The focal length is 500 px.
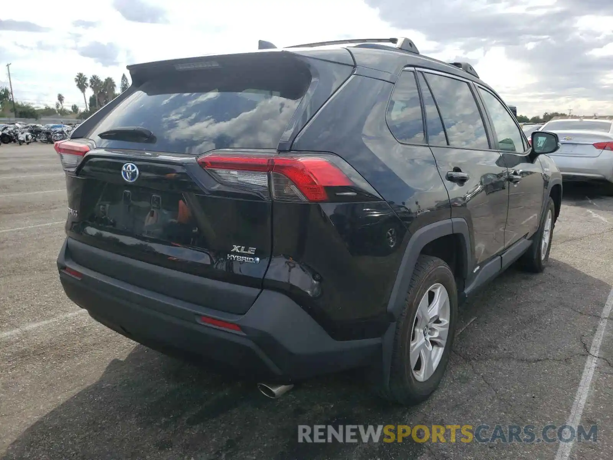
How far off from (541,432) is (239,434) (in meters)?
1.54

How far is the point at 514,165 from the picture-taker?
383cm

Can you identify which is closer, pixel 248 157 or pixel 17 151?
pixel 248 157

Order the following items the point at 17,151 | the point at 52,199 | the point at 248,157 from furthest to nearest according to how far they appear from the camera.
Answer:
the point at 17,151 → the point at 52,199 → the point at 248,157

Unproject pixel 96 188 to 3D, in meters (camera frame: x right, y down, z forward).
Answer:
(-1.05, -0.21, 2.50)

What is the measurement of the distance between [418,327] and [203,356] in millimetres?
1153

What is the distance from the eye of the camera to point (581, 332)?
3738mm

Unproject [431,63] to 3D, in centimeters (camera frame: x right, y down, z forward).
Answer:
(77, -103, 306)

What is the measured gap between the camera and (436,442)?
8.06ft

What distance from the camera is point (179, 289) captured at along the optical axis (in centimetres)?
217

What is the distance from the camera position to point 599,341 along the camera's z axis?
3588mm

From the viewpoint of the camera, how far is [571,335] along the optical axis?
3674mm

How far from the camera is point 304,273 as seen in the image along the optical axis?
78.9 inches

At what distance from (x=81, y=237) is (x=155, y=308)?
0.74 meters

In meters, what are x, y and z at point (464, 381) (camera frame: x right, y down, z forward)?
(0.96, 0.92, 3.02)

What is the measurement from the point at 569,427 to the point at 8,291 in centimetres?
432

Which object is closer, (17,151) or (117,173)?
(117,173)

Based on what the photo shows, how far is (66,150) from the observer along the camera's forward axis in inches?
105

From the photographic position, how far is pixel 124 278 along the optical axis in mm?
2367

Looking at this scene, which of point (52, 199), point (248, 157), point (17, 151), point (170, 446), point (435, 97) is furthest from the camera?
point (17, 151)

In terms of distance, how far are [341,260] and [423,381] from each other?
3.54 feet

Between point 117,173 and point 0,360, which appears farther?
point 0,360

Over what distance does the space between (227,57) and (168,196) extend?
2.43 feet
